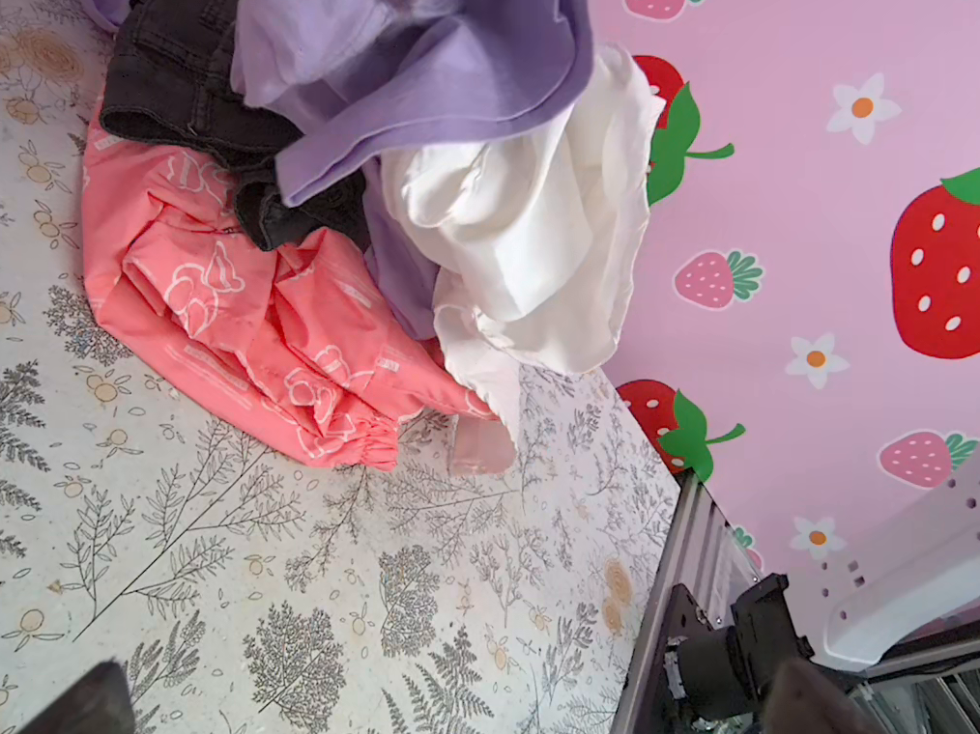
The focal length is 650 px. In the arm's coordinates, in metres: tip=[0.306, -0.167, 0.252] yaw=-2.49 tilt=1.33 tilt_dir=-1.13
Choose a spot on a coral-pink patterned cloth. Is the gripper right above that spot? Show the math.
Coral-pink patterned cloth: pixel (278, 338)
Where the gripper would land: below the picture
Error right in the picture ≈ 0.039 m
Error up in the picture ≈ 0.243 m
Picture right, in the arm's axes = (cos(yaw), sin(yaw)) = (cos(-2.49), sin(-2.49)) = (-0.795, -0.606)
Picture up, in the arm's axes = (-sin(yaw), cos(yaw)) = (0.606, -0.795)
Move = error right × picture right + error up × picture up = 0.039 × (-0.795, -0.606) + 0.243 × (0.606, -0.795) = (0.116, -0.217) m
Goal = tip + move = (0.306, -0.167) + (0.116, -0.217) = (0.422, -0.384) m
Length of the move = √(0.116² + (-0.217)²) = 0.246 m
Lined up (within 0.02 m)? 0.246 ≥ 0.02, so no
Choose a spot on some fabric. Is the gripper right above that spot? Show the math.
Fabric: pixel (414, 28)
Where the gripper would land: below the picture
Error right in the picture ≈ -0.004 m
Error up in the picture ≈ 0.254 m
Picture right, in the arm's axes = (cos(yaw), sin(yaw)) = (cos(-2.49), sin(-2.49)) = (-0.795, -0.606)
Picture up, in the arm's axes = (-sin(yaw), cos(yaw)) = (0.606, -0.795)
Move = error right × picture right + error up × picture up = -0.004 × (-0.795, -0.606) + 0.254 × (0.606, -0.795) = (0.157, -0.200) m
Goal = tip + move = (0.306, -0.167) + (0.157, -0.200) = (0.463, -0.367) m
Length of the move = √(0.157² + (-0.200)²) = 0.254 m
Lined up (within 0.02 m)? 0.254 ≥ 0.02, so no
